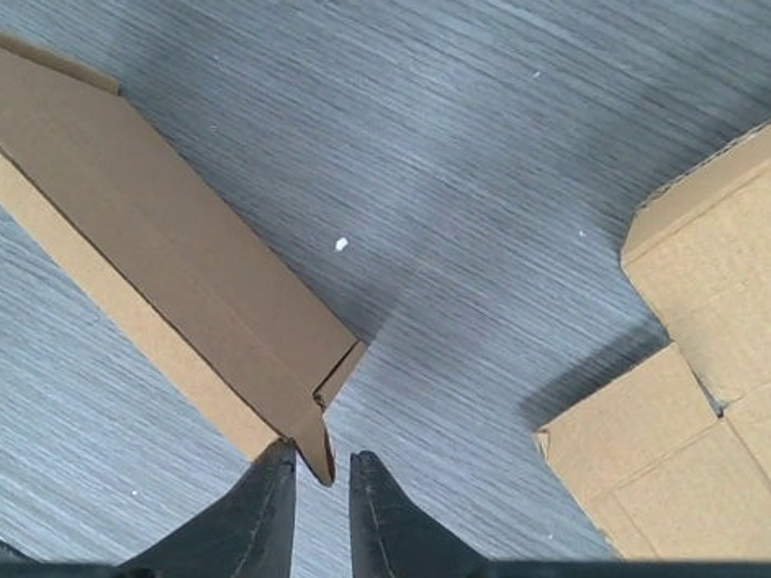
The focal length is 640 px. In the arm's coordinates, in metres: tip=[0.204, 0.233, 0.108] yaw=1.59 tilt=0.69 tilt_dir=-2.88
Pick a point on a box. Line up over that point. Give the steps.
Box: pixel (218, 311)
Going straight down, the gripper lands at: (320, 460)
Gap right in the picture ~ -0.027 m
Gap up in the picture ~ 0.034 m
Picture right, in the arm's axes = (cos(yaw), sin(yaw)) = (cos(1.59), sin(1.59)) = (-0.019, 1.000)
Picture up, in the arm's axes = (-sin(yaw), cos(yaw)) = (-1.000, -0.019)
Move = gap right * picture right + gap up * picture up = -0.027 * (-0.019, 1.000) + 0.034 * (-1.000, -0.019) = (-0.033, -0.028) m
Goal = tip + move = (0.204, 0.233) + (-0.033, -0.028) = (0.171, 0.205) m
Distance to move = sqrt((-0.033)**2 + (-0.028)**2) = 0.043 m
Already lined up (within 0.02 m)? 0.043 >= 0.02, so no
